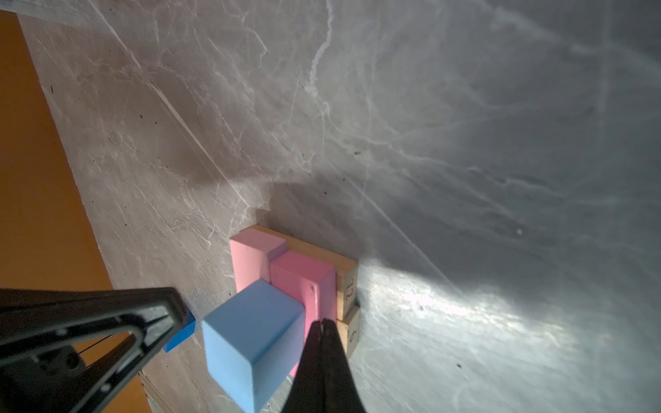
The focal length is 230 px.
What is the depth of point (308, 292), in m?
0.098
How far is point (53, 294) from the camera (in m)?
0.088
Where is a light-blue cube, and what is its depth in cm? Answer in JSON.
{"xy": [253, 330], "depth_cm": 8.9}
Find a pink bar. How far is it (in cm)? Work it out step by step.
Location: (255, 247)
Edges: (255, 229), (263, 279)
Span in pixels = √((263 − 255)² + (279 − 229)²) = 51 px
Actual span ≈ 2.6 cm
Distance from the camera = focal length × actual span ÷ span in pixels = 230 × 2.6 ÷ 51 = 11.7 cm
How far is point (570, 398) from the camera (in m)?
0.080
